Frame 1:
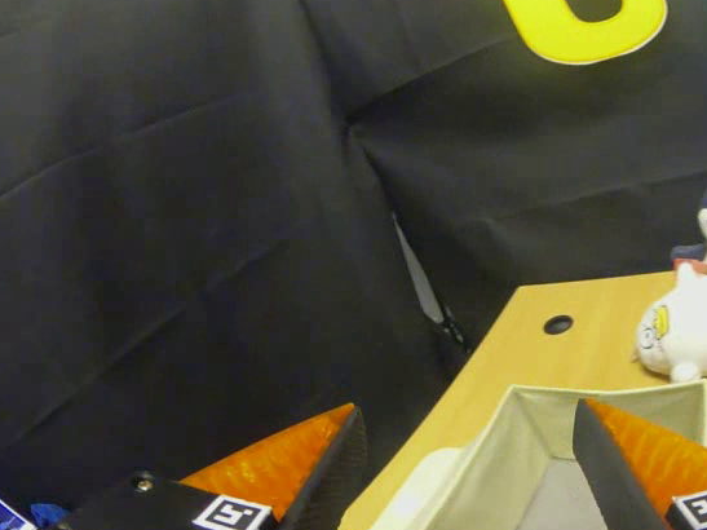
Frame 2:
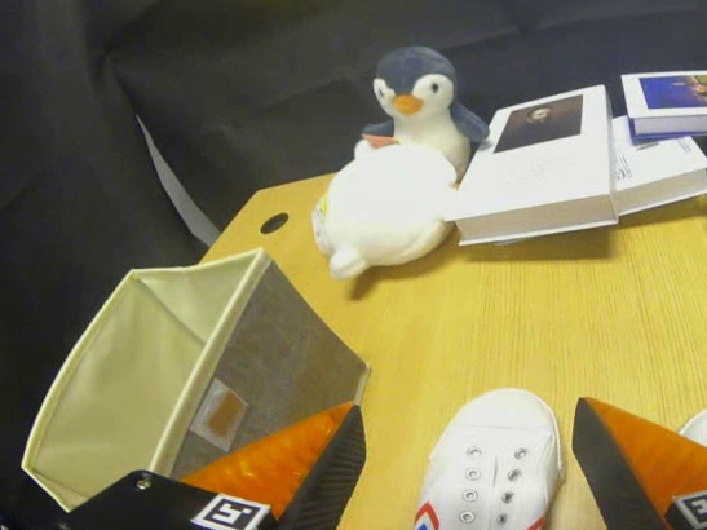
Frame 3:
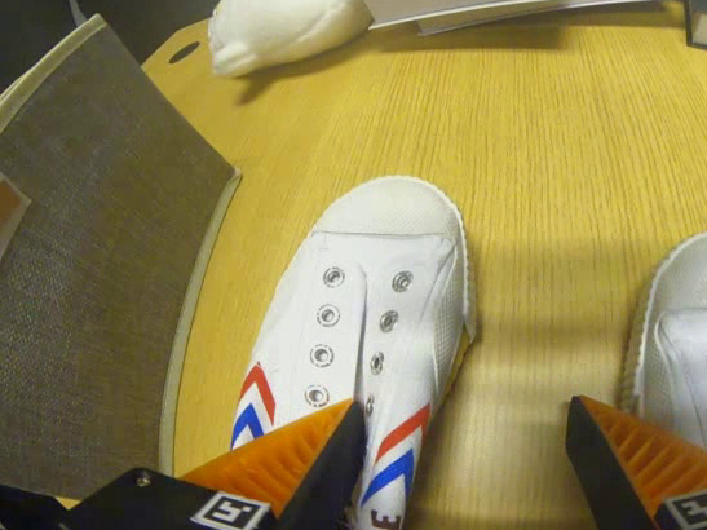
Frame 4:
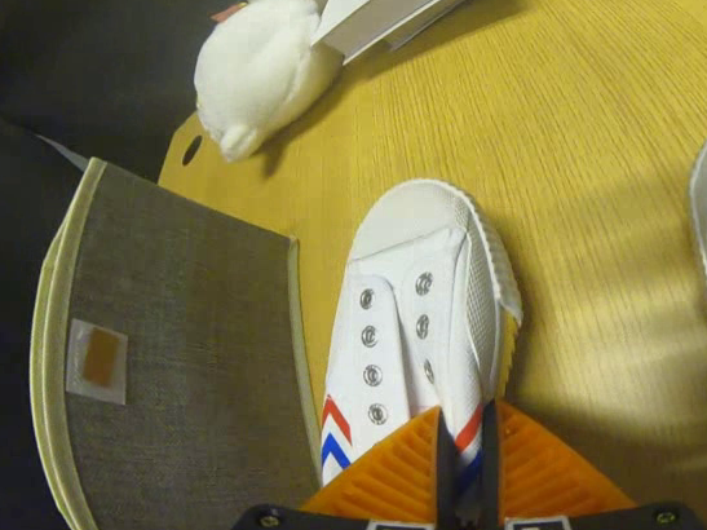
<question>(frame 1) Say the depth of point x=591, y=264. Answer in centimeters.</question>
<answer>Point x=591, y=264 sits about 81 centimeters away.</answer>
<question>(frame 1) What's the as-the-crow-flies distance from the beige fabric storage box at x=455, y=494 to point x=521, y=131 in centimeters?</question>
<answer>Estimated: 77 centimeters.</answer>
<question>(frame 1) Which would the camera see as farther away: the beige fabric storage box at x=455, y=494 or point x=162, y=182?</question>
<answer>point x=162, y=182</answer>
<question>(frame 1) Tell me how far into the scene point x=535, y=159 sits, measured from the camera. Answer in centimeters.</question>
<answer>Maybe 79 centimeters.</answer>
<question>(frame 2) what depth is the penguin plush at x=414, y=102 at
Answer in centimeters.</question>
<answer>46 centimeters or so.</answer>
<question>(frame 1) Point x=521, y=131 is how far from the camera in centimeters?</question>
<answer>About 78 centimeters from the camera.</answer>
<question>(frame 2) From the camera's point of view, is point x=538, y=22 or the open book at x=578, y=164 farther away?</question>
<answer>Point x=538, y=22, by depth.</answer>
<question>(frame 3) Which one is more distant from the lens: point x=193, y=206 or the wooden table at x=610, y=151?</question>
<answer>Point x=193, y=206 is more distant.</answer>
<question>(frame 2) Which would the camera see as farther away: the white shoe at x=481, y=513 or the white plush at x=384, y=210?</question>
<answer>It's the white plush.</answer>
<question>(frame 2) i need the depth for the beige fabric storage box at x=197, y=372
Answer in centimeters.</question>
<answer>Around 22 centimeters.</answer>
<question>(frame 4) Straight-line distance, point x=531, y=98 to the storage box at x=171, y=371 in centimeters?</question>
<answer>Straight line: 28 centimeters.</answer>
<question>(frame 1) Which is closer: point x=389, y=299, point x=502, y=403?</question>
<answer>Point x=502, y=403, I think.</answer>
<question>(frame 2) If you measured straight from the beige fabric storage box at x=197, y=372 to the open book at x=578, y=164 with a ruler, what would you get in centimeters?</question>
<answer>I'd say 37 centimeters.</answer>
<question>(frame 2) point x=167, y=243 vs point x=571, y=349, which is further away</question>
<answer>Point x=167, y=243, I'd say.</answer>
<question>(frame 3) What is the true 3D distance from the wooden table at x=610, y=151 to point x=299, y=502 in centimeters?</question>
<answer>I'd say 24 centimeters.</answer>
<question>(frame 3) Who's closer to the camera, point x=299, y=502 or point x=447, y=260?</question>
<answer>It looks like point x=299, y=502 is nearer.</answer>
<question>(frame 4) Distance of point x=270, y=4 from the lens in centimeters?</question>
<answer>It's about 33 centimeters away.</answer>
